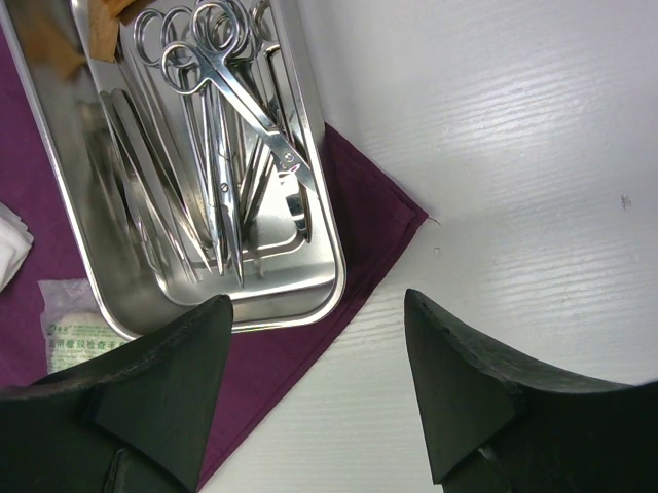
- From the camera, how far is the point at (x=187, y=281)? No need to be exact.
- 271 mm
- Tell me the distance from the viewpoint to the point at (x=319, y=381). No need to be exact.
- 260 mm
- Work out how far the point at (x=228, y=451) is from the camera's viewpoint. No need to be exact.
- 293 mm
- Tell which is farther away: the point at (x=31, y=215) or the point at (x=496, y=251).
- The point at (x=31, y=215)
